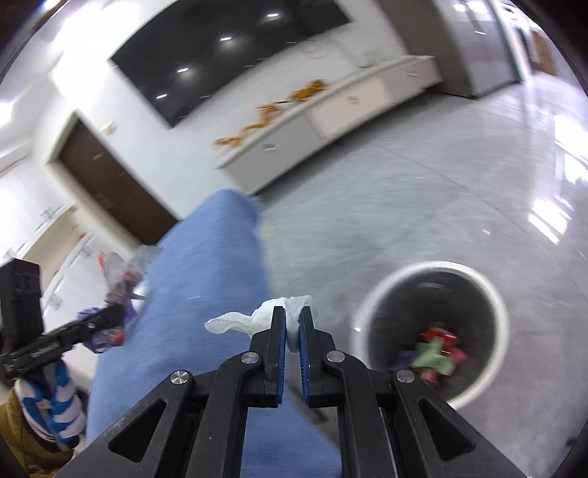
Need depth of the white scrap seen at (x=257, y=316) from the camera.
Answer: 13cm.
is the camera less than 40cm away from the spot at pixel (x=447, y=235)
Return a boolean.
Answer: False
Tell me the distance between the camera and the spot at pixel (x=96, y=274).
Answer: It's roughly 167cm from the lens.
